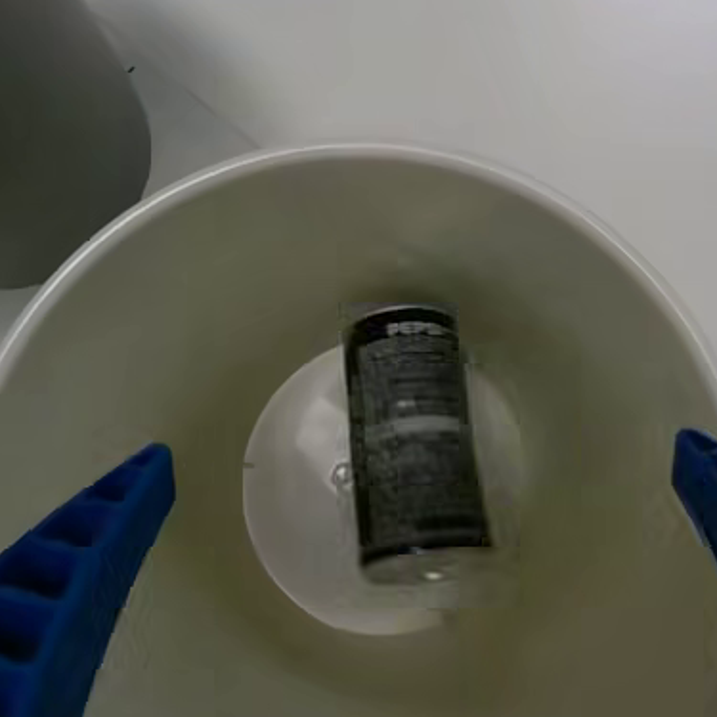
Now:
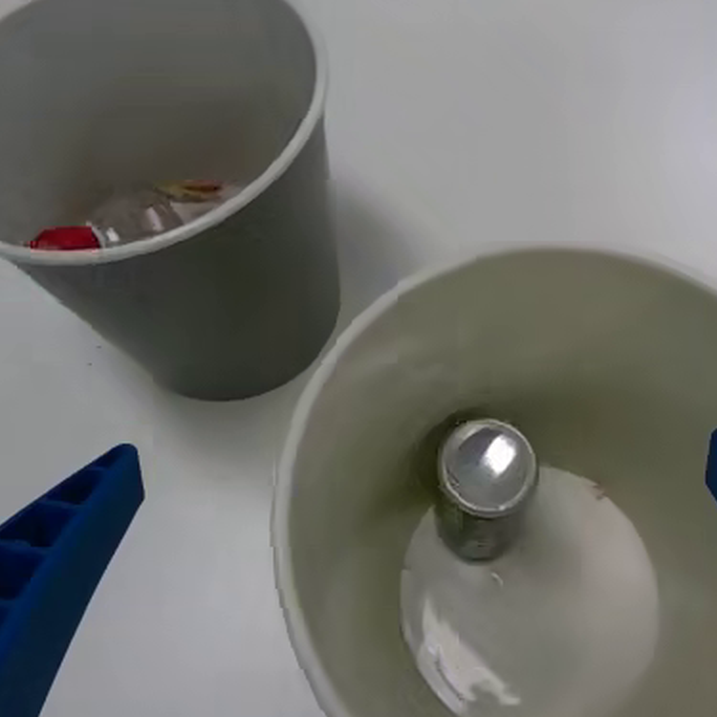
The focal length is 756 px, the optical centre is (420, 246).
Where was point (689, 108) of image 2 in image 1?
out of view
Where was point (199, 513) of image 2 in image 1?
hidden
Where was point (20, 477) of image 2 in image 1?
out of view
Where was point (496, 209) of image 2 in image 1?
[342, 15]
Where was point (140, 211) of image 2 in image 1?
out of view
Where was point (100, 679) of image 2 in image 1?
out of view
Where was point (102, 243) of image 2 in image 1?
out of view
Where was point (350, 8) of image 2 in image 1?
out of view
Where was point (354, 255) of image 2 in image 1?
[166, 87]
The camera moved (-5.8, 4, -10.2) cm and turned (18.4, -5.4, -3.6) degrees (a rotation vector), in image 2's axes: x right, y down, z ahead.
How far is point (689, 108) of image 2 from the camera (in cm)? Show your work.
Match in image 1: out of view, so can't triangulate
Estimated depth ≈ 64.8 cm
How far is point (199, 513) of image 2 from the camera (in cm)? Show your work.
Match in image 1: hidden, so can't triangulate
Estimated depth ≈ 48.2 cm
